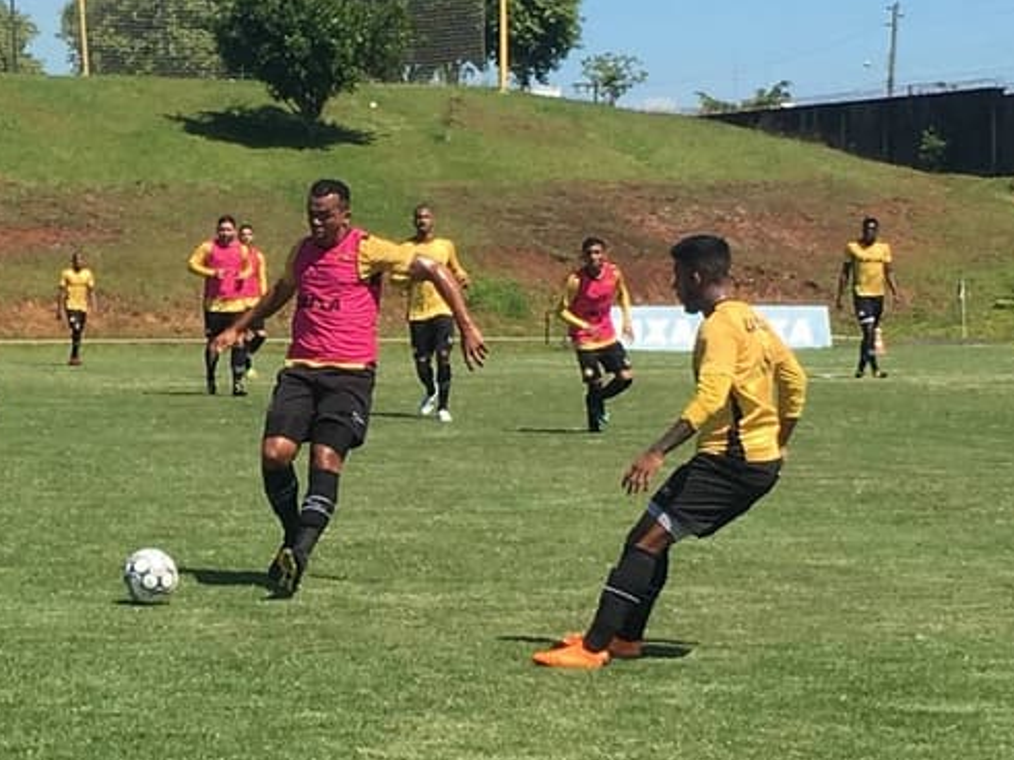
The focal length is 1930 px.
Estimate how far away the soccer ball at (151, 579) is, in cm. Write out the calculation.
Endpoints: (122, 575), (179, 575)
True span ≈ 29.7 cm
Span in the image = 179 - 122 = 57 px
Depth = focal length · true span / span in the image = 1930 · 29.7 / 57 = 1005.6 cm
